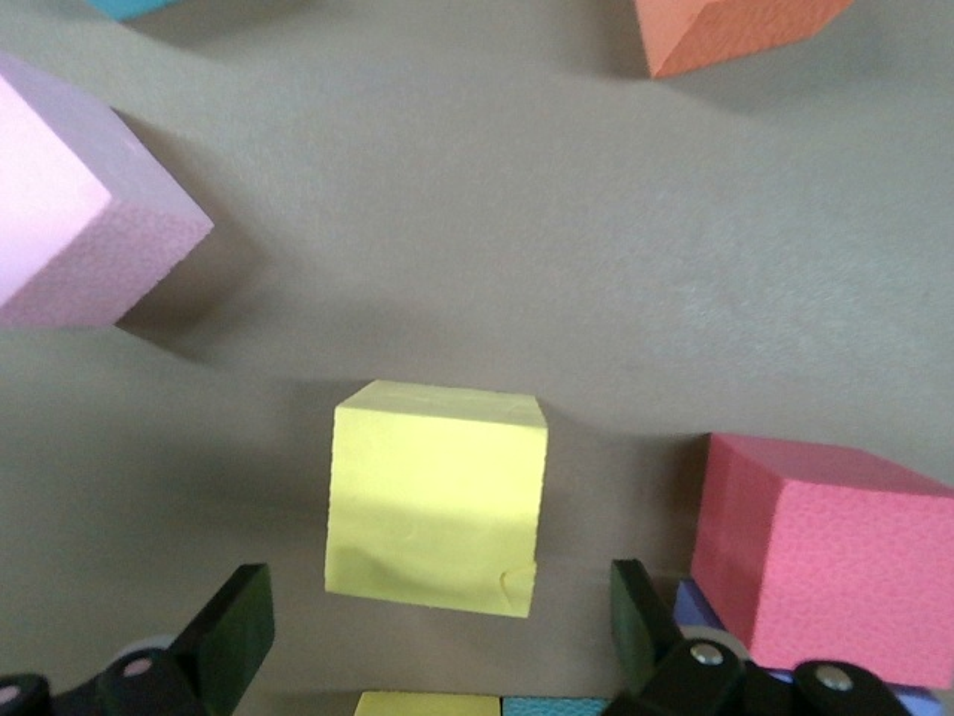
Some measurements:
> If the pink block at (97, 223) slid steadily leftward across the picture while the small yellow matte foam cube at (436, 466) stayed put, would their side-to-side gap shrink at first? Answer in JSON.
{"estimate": "no"}
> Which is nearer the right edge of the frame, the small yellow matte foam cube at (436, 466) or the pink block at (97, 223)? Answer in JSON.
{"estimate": "the small yellow matte foam cube"}
